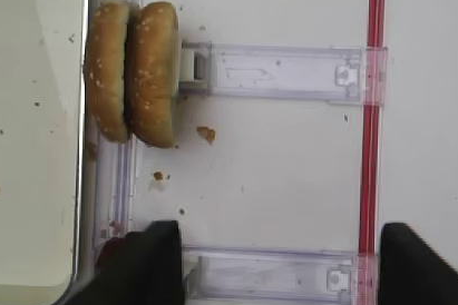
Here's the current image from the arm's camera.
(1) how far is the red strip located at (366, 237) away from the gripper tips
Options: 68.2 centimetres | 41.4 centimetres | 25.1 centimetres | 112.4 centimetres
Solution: 25.1 centimetres
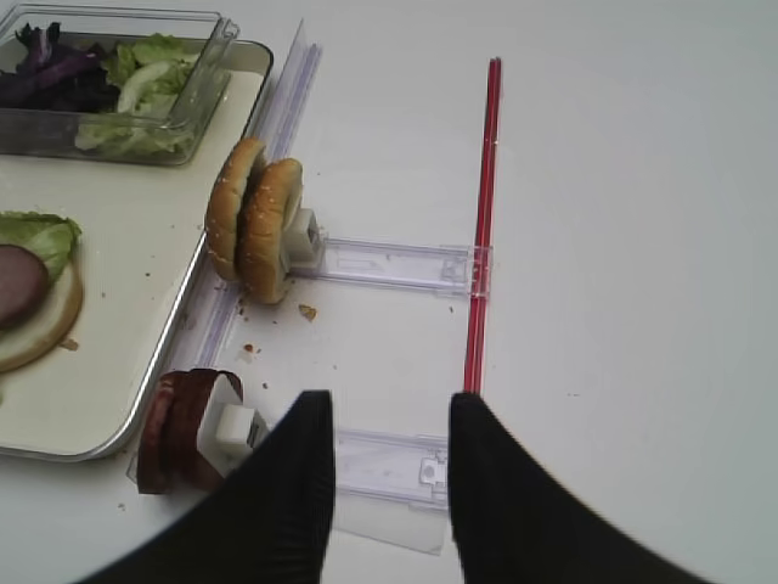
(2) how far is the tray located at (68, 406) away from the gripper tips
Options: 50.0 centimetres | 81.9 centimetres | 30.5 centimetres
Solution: 30.5 centimetres
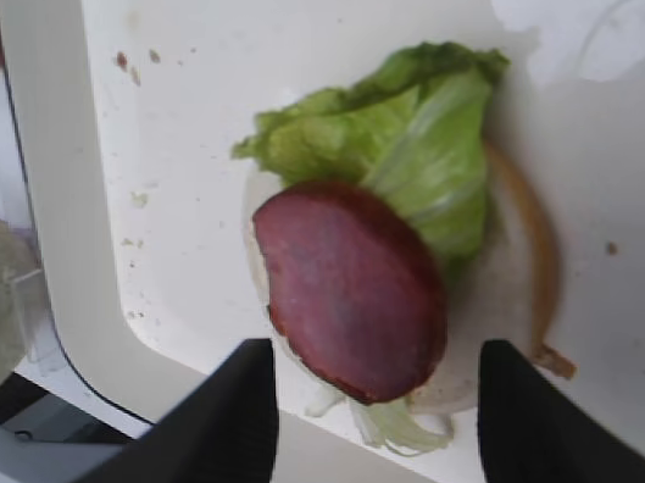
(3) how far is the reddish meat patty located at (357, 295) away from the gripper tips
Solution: 2.2 centimetres
